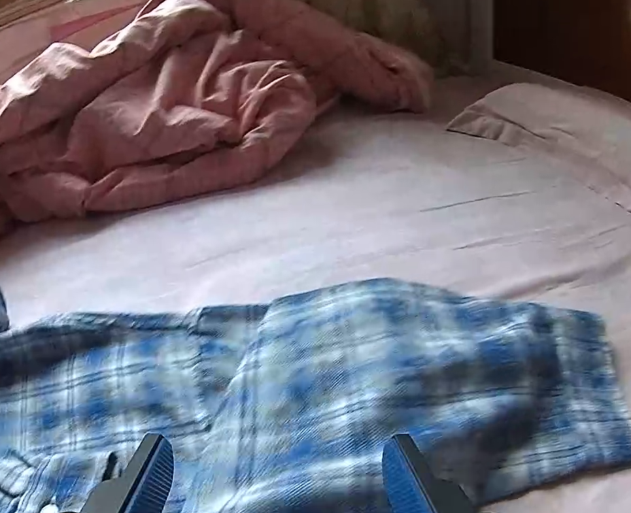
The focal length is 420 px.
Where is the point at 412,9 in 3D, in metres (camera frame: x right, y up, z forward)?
(0.241, 0.606, 0.865)

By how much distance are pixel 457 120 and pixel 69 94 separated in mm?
581

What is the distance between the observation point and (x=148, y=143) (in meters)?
0.444

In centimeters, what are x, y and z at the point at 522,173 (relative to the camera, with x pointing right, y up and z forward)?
(27.0, 11.8, 49.5)

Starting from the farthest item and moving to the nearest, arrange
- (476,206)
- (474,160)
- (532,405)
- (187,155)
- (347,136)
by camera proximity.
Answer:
(347,136)
(474,160)
(187,155)
(476,206)
(532,405)

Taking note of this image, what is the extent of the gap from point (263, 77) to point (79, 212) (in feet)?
0.937

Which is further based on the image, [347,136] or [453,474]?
[347,136]

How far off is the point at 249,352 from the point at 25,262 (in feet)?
1.047

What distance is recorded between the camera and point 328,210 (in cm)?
41.2

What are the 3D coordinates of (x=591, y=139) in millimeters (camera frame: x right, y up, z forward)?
(387, 182, 479)

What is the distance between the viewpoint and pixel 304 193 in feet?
1.461

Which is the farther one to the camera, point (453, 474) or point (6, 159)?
point (6, 159)

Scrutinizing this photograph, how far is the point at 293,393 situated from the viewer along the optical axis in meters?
0.199

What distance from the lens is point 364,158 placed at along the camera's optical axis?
0.529 meters

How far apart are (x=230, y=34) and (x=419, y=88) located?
0.327 meters

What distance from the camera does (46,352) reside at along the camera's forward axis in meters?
0.256

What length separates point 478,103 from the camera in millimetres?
625

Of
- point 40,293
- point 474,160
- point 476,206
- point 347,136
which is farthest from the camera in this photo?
point 347,136

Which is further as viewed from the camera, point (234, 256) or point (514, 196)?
point (514, 196)

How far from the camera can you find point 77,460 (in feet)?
0.616

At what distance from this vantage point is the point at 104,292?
32.3cm

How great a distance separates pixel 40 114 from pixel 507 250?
0.548 m

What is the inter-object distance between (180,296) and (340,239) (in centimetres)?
14.5
